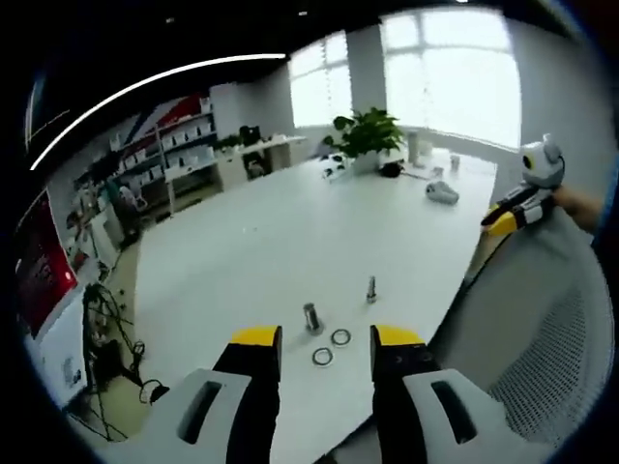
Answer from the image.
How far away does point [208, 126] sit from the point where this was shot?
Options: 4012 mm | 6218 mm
4012 mm
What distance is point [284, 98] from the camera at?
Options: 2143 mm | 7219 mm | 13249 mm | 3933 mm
3933 mm
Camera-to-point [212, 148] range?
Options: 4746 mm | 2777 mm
2777 mm
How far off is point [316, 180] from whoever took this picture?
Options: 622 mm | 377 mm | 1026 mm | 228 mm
1026 mm
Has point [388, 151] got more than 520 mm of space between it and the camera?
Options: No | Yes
Yes
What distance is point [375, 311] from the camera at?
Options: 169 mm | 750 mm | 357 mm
357 mm
